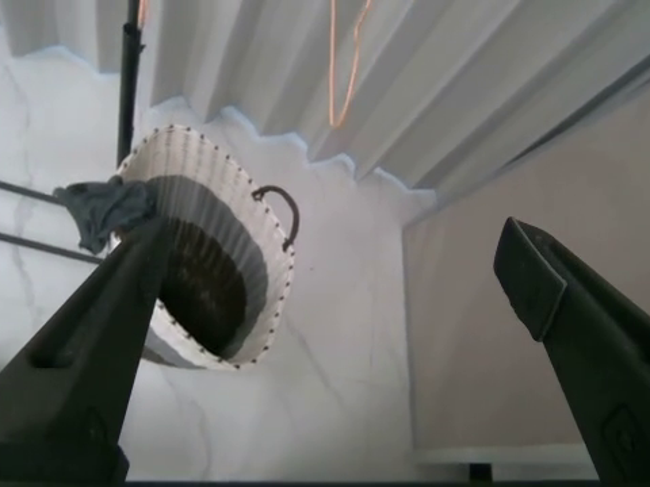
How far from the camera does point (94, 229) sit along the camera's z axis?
713 millimetres

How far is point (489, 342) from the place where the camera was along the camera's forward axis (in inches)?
47.57

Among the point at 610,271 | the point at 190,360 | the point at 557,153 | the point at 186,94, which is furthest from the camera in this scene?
the point at 186,94

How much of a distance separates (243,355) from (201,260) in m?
0.42

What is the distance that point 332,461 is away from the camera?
1213 millimetres

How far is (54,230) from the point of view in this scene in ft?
3.74

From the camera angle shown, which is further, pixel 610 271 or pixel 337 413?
pixel 337 413

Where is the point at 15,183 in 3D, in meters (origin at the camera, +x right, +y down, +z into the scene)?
(-0.848, -0.166, 1.147)

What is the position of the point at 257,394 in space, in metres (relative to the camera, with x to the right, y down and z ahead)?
(-0.186, 0.416, 1.199)

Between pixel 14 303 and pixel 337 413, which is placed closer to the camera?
pixel 14 303

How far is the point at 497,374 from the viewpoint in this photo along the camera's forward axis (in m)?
1.16

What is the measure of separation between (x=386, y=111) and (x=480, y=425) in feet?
3.19

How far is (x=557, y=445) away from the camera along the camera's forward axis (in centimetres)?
96.4

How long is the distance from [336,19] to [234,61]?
12.86 inches

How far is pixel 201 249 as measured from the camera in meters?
1.18

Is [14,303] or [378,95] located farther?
[378,95]

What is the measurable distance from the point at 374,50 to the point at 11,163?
3.471 ft

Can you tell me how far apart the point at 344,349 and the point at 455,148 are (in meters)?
0.79

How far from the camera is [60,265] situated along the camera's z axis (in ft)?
3.65

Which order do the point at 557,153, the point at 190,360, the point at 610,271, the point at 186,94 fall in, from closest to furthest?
the point at 190,360 → the point at 610,271 → the point at 557,153 → the point at 186,94

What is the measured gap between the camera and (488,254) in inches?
51.04

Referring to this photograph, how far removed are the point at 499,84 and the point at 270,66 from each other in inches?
26.67

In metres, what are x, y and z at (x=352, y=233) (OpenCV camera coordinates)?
(0.096, -0.037, 1.563)
